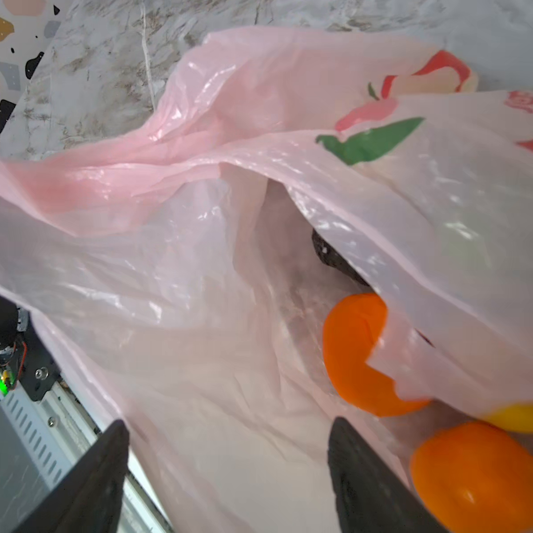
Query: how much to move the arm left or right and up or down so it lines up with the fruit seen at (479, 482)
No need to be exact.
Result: Right by 13 cm; down by 7 cm.
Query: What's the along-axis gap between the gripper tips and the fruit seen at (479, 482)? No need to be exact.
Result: ~3 cm.
